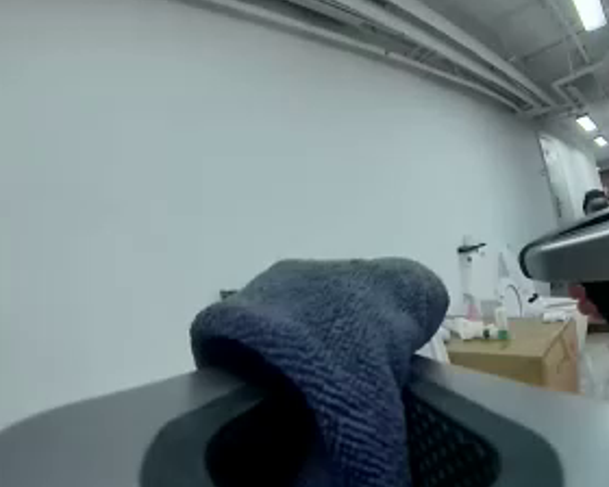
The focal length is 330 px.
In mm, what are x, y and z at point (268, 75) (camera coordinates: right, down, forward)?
(-202, -871, 1571)

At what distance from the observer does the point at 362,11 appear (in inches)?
63.19

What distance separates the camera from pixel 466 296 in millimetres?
1789

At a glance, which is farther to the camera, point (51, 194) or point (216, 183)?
point (216, 183)

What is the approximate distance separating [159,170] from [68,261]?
0.470 meters

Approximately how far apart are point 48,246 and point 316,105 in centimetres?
143.0

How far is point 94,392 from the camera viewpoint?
0.999 metres

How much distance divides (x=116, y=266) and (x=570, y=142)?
21.887 feet

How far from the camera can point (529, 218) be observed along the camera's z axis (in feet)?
11.091

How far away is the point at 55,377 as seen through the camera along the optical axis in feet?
3.074

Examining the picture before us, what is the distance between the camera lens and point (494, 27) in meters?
2.328

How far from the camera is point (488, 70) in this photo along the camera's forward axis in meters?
2.492

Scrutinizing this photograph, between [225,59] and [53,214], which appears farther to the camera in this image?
[225,59]

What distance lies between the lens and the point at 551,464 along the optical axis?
0.047 m

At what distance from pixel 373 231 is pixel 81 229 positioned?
1.399 m

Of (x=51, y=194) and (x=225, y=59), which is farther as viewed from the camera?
(x=225, y=59)

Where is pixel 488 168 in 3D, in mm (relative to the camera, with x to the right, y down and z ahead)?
(1834, -720, 2913)

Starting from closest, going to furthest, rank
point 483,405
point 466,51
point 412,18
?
point 483,405
point 412,18
point 466,51

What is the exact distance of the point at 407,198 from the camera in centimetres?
205.7

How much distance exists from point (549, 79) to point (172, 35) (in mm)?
4130

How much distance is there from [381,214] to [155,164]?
1.247 metres

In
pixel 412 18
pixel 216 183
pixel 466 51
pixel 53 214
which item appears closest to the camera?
pixel 53 214

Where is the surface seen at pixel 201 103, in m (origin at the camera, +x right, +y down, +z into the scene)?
(-0.467, -0.606, 1.346)
